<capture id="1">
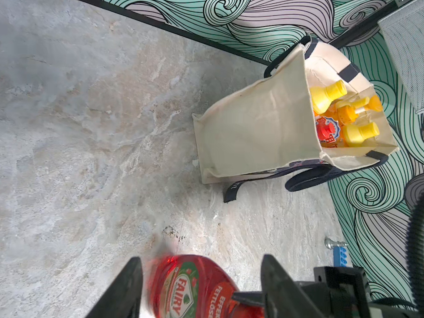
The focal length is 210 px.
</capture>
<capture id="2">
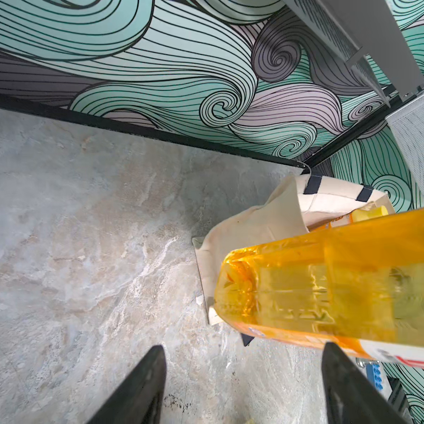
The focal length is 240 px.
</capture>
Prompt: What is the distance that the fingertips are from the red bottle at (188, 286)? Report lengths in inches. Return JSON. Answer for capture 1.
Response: {"answer_in": 8.0}

